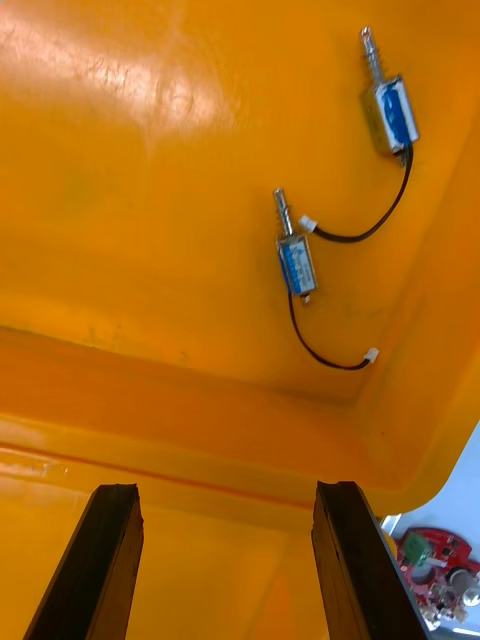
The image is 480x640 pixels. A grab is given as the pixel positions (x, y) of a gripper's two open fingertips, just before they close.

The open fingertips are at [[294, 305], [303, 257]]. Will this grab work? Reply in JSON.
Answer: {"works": false, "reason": "finger_hits_object"}

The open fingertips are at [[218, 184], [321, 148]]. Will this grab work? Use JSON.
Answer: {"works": false, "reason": "misses"}

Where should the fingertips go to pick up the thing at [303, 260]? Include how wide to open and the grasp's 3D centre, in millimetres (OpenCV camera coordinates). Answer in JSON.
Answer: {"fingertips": [[255, 253], [323, 234]], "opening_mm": 36, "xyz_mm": [31, -35, 205]}

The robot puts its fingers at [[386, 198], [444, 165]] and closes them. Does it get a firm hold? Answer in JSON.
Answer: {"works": false, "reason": "slips"}

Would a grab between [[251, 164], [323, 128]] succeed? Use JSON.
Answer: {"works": false, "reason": "misses"}

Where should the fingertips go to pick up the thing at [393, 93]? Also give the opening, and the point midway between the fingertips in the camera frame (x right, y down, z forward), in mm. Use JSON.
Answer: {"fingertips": [[349, 134], [423, 97]], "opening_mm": 39, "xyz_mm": [75, -94, 188]}

